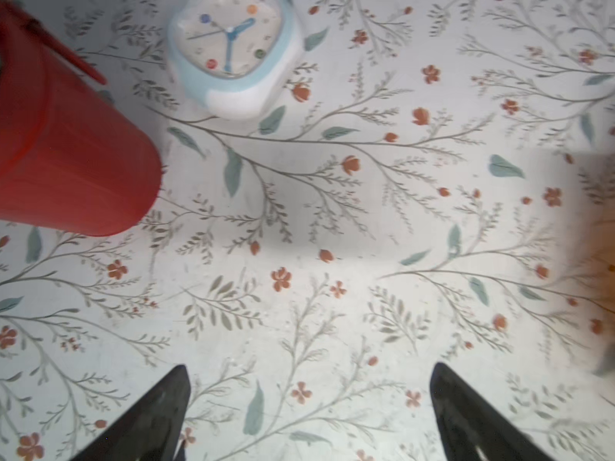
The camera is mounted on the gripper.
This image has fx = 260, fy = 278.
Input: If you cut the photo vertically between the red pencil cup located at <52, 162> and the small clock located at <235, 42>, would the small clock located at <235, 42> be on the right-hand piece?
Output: yes
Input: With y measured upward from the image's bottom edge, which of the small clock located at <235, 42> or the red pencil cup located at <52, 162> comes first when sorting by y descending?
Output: the small clock
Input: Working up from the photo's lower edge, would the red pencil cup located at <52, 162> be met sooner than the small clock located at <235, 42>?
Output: yes
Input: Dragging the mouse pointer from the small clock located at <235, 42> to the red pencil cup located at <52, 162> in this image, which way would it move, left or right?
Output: left
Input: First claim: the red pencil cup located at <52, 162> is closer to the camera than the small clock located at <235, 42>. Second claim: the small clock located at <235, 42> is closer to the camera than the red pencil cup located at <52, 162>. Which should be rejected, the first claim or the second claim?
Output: the second claim
